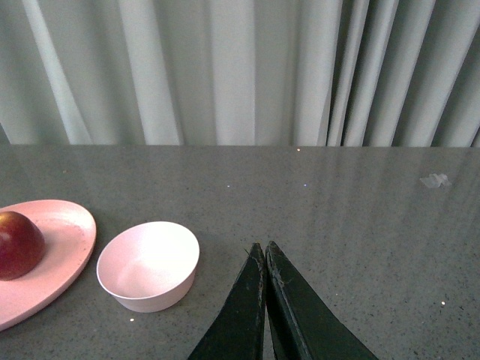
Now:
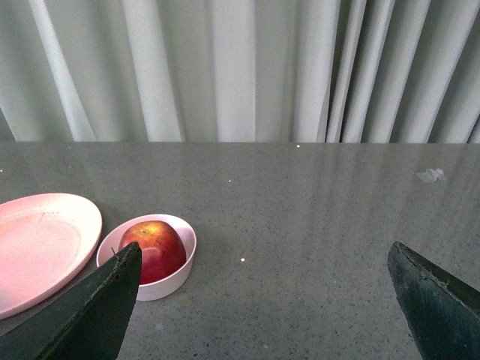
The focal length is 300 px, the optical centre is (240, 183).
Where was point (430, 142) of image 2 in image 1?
[433, 145]
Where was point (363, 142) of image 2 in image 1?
[365, 145]
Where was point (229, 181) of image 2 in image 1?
[228, 187]
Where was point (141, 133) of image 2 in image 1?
[138, 135]
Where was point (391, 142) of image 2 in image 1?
[394, 145]
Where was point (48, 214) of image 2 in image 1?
[41, 222]
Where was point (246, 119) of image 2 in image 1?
[245, 122]
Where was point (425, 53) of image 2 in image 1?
[429, 56]
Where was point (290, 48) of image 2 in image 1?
[291, 50]
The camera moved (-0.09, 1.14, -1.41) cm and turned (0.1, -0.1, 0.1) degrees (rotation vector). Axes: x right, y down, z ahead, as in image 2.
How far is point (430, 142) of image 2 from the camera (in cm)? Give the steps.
Match in image 1: (433, 145)
Lens distortion: small
Without the rotation = (433, 145) rotated by (-0.1, 0.1, -0.1) degrees = (434, 145)
Shift in x = 434 - 430 = 4 px, too small to triangulate
Depth ≈ 71.7 cm
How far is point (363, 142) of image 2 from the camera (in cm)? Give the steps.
Match in image 1: (365, 145)
Lens distortion: small
Without the rotation = (365, 145) rotated by (-0.1, 0.1, -0.1) degrees = (366, 145)
Shift in x = 366 - 363 = 3 px, too small to triangulate
Depth ≈ 71.9 cm
